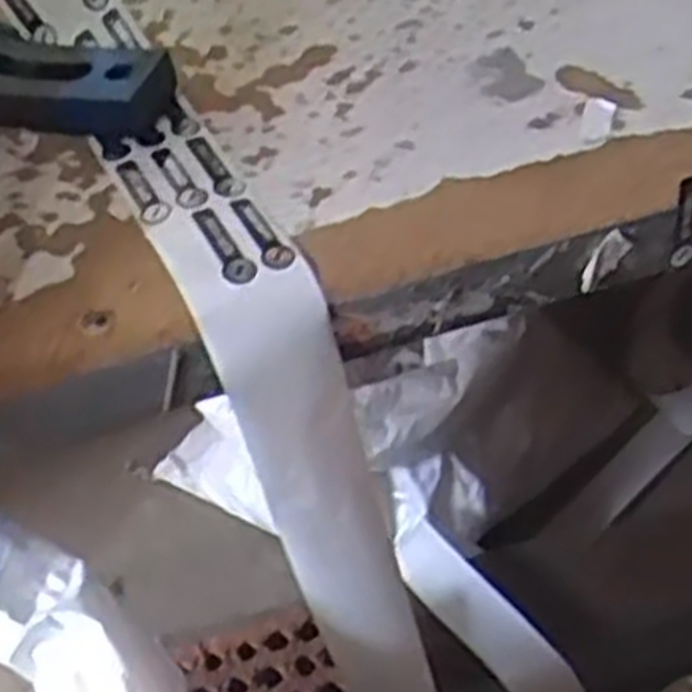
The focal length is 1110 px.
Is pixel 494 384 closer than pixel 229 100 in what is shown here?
No

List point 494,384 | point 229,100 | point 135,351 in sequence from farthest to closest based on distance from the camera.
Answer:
point 494,384, point 229,100, point 135,351

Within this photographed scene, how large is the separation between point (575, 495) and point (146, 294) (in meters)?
0.831

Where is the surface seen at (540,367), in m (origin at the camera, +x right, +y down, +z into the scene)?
(0.200, 0.024, 1.142)

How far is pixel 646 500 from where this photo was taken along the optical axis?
3.967 feet

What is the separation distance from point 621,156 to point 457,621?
560 mm

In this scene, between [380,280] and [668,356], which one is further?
[668,356]

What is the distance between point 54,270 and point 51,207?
2.03 inches

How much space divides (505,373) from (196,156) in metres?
0.576

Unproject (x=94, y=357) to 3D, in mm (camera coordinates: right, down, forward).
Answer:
(-111, 6, 498)

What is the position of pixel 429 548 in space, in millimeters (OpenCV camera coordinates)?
(82, 198, 1064)

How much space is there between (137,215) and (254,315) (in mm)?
92

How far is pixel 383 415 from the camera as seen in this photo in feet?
3.413

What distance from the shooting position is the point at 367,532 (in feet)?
1.877

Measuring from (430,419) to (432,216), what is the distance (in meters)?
0.547

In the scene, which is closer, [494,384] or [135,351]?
[135,351]

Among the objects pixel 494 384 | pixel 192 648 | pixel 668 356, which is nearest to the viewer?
pixel 192 648

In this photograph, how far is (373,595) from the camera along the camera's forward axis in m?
0.583

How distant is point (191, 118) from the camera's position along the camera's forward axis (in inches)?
24.17

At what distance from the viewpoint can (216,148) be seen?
591 millimetres

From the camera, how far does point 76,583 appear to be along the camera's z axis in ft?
1.758

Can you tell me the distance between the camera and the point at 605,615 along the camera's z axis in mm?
1003

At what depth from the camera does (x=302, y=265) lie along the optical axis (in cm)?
51.5
